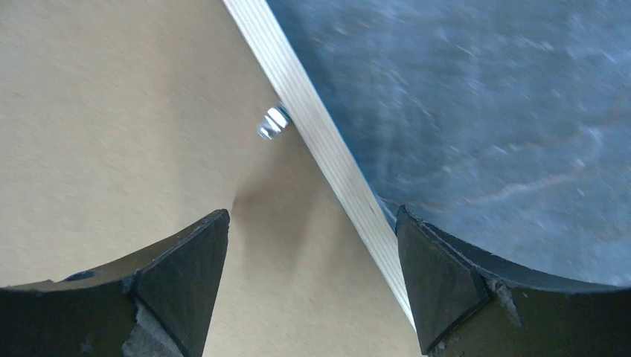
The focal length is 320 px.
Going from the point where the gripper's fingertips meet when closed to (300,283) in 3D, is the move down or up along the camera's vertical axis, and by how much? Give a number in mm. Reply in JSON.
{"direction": "down", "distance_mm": 42}

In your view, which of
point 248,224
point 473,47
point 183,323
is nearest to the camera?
point 183,323

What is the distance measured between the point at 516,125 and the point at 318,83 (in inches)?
3.87

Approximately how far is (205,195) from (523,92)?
0.167 meters

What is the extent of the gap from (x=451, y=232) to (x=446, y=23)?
103 mm

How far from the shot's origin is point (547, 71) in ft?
0.490

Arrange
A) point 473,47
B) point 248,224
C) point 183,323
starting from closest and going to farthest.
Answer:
point 183,323, point 473,47, point 248,224

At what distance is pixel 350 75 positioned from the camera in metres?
0.155

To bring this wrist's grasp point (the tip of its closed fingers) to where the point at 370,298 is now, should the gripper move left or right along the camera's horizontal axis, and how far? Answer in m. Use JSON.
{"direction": "right", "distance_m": 0.033}

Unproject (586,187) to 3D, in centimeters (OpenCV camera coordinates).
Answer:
(13.7, 0.4, 16.0)

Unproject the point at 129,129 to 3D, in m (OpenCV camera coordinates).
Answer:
(-0.095, -0.026, 0.166)

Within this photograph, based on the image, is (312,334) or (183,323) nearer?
(183,323)

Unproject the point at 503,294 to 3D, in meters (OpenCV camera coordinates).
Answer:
(0.038, 0.023, 0.063)

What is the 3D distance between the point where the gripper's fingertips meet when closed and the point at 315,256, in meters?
0.038

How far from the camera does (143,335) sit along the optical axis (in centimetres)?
7.4

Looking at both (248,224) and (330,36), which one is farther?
(248,224)

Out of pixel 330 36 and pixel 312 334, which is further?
pixel 312 334

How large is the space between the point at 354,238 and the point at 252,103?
8.8cm

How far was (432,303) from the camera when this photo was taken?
10.1 cm

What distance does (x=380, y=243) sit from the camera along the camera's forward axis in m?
0.173

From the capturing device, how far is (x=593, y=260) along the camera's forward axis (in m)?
0.168

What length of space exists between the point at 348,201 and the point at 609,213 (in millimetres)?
132

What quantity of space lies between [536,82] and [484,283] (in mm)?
125

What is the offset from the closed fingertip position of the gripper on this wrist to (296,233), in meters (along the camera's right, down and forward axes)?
(-0.008, 0.012, 0.023)

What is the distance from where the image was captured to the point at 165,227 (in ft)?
0.583

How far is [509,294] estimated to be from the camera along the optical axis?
0.061 m

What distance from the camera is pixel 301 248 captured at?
0.577 feet
